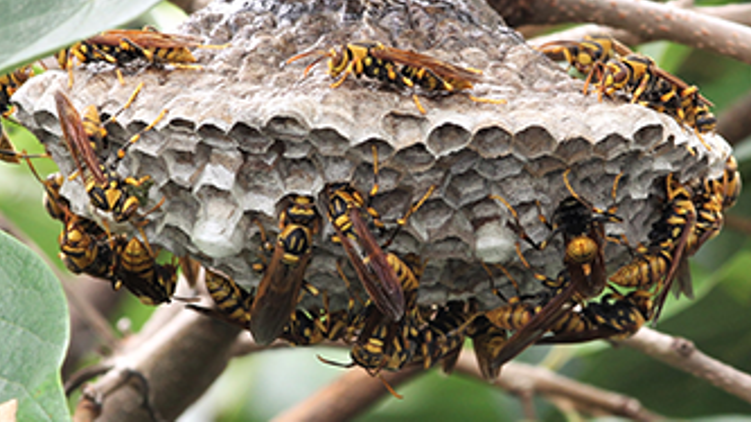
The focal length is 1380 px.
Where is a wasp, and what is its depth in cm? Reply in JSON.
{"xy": [395, 68], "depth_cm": 17.9}
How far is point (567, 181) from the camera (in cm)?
18.1
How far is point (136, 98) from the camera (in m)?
0.180
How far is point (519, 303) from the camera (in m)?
0.189
